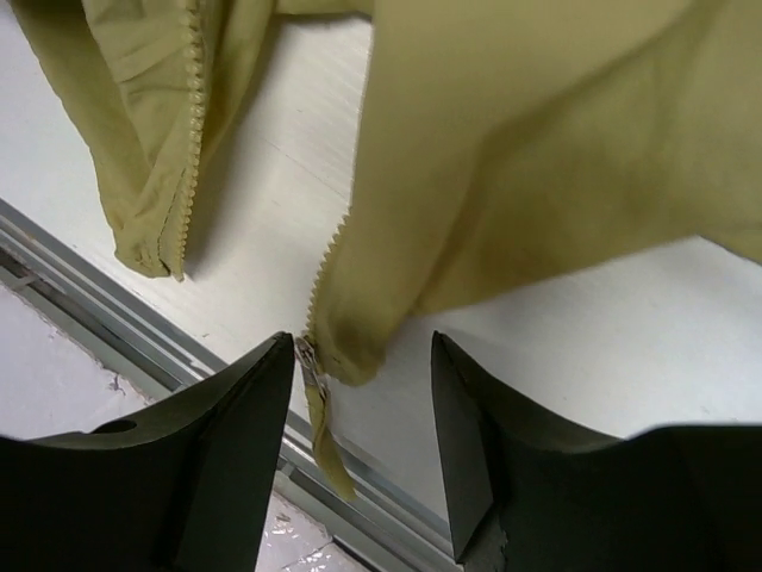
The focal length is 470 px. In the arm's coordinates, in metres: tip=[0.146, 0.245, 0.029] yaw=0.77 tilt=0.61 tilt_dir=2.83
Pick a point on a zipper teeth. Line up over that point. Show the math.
Zipper teeth: at (192, 18)
Where the gripper would land: (367, 337)
Error right in the image ≈ -0.046 m
Error up in the image ≈ 0.093 m
Image right, in the arm's axes = (cos(yaw), sin(yaw)) = (cos(0.77), sin(0.77)) = (0.718, 0.696)
Image up, in the arm's axes = (-sin(yaw), cos(yaw)) = (-0.696, 0.718)
Move = error right · image right + error up · image up = -0.046 · (0.718, 0.696) + 0.093 · (-0.696, 0.718) = (-0.098, 0.035) m
New position = tip + move = (0.146, 0.245) + (-0.098, 0.035) = (0.048, 0.280) m
Distance to move = √((-0.098)² + 0.035²) = 0.104 m
Lined up before the move (within 0.02 m)? 0.104 ≥ 0.02, so no
